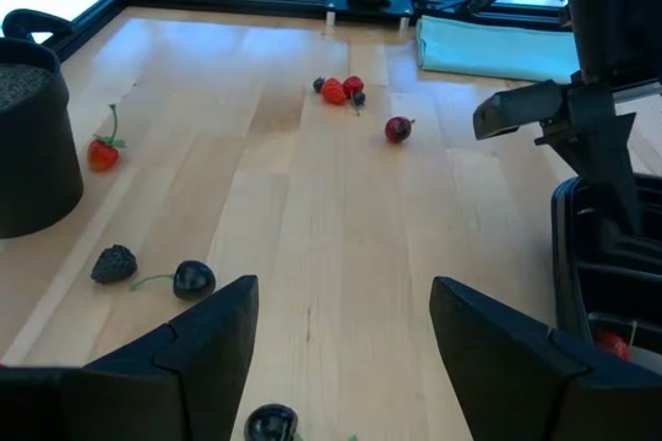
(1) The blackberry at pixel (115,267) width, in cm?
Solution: 2.6 cm
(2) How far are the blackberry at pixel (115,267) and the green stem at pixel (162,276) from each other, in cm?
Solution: 2.8 cm
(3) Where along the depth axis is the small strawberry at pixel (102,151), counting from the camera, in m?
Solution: 0.322 m
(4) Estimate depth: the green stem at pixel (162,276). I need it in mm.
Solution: 258 mm
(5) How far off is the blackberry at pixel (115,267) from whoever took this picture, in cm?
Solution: 24.5 cm
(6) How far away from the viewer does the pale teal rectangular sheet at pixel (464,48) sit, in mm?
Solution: 496 mm
